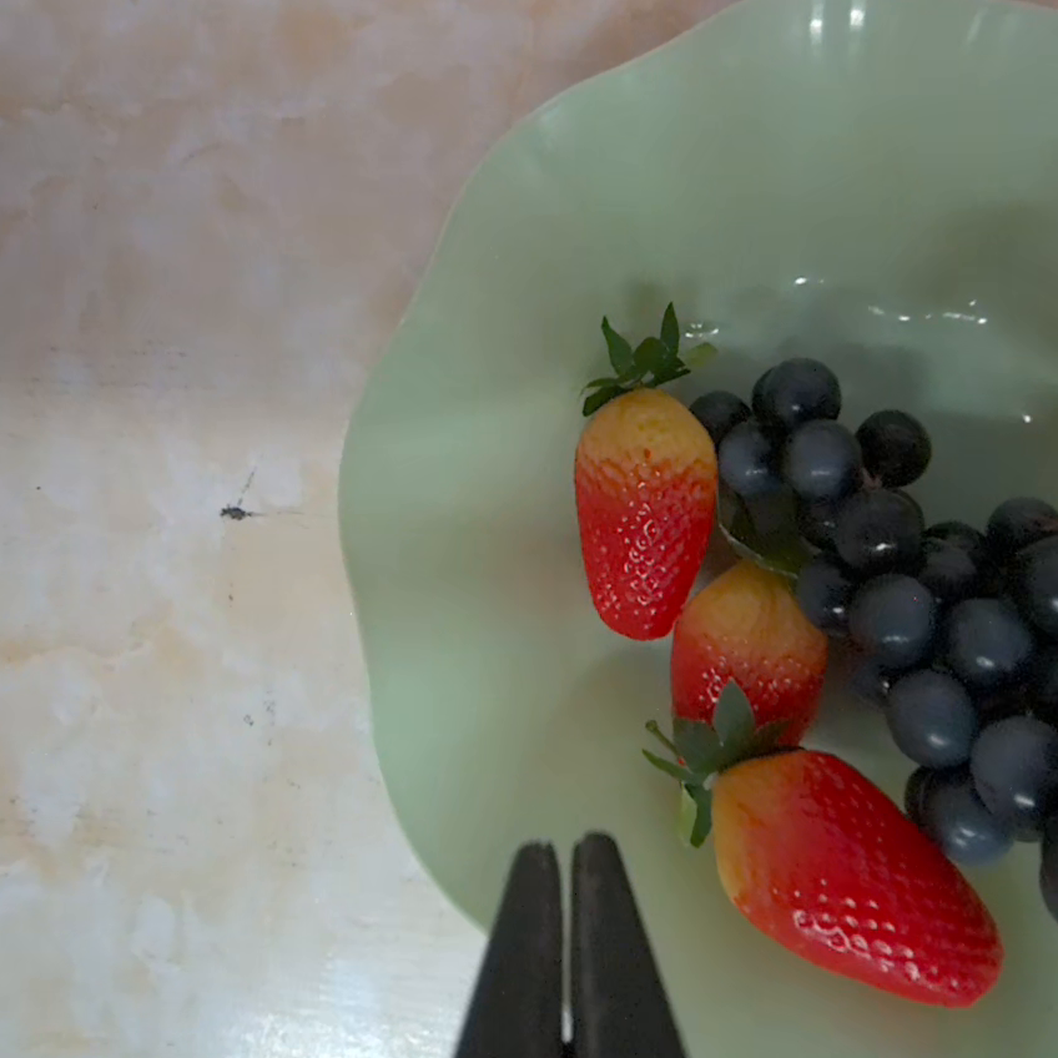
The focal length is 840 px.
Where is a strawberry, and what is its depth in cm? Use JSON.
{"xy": [744, 634], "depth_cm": 19.9}
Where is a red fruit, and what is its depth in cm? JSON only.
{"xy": [644, 462], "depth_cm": 20.6}
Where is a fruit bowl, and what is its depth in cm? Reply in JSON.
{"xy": [927, 186], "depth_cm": 20.6}
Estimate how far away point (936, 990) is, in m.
0.161
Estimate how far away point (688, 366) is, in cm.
23.0
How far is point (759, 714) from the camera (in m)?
0.198
